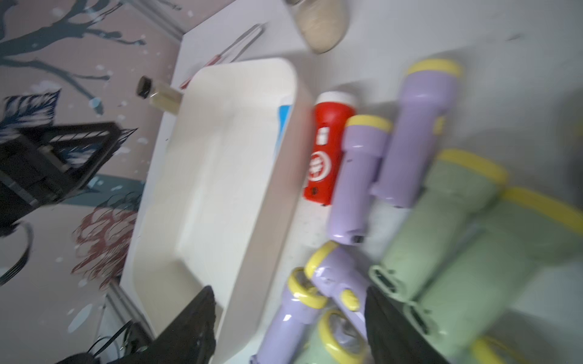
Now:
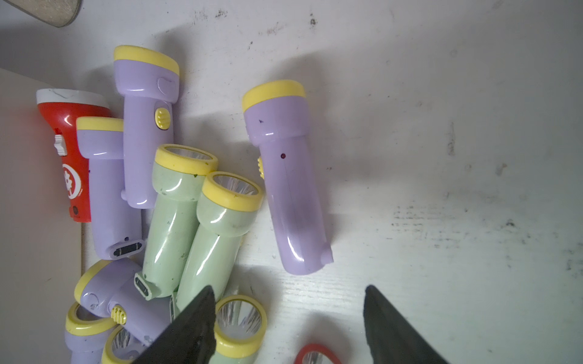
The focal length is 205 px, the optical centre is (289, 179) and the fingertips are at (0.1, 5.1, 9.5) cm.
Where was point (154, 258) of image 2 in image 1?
[409, 257]
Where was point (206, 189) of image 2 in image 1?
[526, 201]
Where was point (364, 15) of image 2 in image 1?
out of view
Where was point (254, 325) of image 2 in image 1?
out of view
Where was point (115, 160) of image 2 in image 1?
[374, 156]
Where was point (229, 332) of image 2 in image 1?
out of view
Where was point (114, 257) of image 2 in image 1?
[350, 242]
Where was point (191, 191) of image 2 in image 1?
[483, 201]
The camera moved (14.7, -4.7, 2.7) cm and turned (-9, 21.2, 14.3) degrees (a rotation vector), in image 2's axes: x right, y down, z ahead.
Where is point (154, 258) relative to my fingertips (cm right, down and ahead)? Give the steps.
In image 1: (409, 257)
Lens distortion: small
Corrected for the turn = (409, 257) rotated by (9, -21.2, -14.3) degrees = (329, 196)
Parallax in x = 329 − 154 = 175 px
Pixels from centre = 329 − 289 = 40 px
Depth = (focal length × move right − pixels from centre × move ahead) ÷ parallax = (205 × 14.7 − 40 × 2.7) ÷ 175 = (3013.5 − 108) ÷ 175 = 2905.5 ÷ 175 = 16.6 cm
Right of the camera ≈ -11.0 cm
Down from the camera ≈ 6.0 cm
Offset = (right, down, depth) − fingertips = (-11.0, 6.0, 16.6) − (0.1, 5.1, 9.5) = (-11.1, 0.9, 7.1) cm
Would the fingertips close on that exact spot? no
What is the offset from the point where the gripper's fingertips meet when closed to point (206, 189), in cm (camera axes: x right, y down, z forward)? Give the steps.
In image 1: (526, 201)
Lens distortion: small
Corrected for the turn = (526, 201) rotated by (9, -21.2, -14.3) degrees = (395, 131)
Parallax in x = 395 − 206 = 189 px
Pixels from centre = 395 − 289 = 106 px
Depth = (focal length × move right − pixels from centre × move ahead) ÷ parallax = (205 × 14.7 − 106 × 2.7) ÷ 189 = (3013.5 − 286.2) ÷ 189 = 2727.3 ÷ 189 = 14.4 cm
Right of the camera = (x − centre x) × depth ÷ focal length = (206 − 289) × 14.4 ÷ 205 = -5.8 cm
Down from the camera = (y − centre y) × depth ÷ focal length = (189 − 179) × 14.4 ÷ 205 = 0.7 cm
Offset = (right, down, depth) − fingertips = (-5.8, 0.7, 14.4) − (0.1, 5.1, 9.5) = (-5.9, -4.4, 4.9) cm
Would the fingertips close on that exact spot? no
